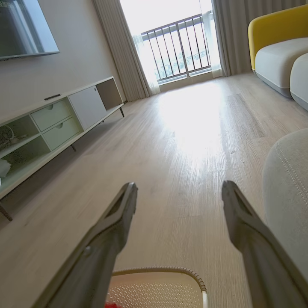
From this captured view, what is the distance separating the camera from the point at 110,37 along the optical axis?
3193 millimetres

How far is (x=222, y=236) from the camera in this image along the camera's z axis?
68.0cm

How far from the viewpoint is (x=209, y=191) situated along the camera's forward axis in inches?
35.47

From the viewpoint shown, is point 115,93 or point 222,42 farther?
point 222,42

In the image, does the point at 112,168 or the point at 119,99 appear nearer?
the point at 112,168

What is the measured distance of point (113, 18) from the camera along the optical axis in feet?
10.044

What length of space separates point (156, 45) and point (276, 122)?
2644 millimetres

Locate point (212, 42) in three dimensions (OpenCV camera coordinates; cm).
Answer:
(87.2, -167.1, 307.0)

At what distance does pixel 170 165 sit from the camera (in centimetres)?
122.2

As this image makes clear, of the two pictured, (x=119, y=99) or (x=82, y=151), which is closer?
(x=82, y=151)

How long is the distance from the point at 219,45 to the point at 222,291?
3.240 m

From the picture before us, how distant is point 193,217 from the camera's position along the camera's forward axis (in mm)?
802

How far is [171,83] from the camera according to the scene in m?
3.421

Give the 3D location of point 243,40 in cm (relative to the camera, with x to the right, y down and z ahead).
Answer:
(128.6, -164.8, 291.1)

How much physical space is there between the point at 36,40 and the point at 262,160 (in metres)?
2.010

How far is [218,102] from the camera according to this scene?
203.2 centimetres

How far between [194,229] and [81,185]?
86.3cm

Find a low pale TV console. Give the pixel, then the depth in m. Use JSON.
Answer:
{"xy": [32, 128], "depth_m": 1.465}
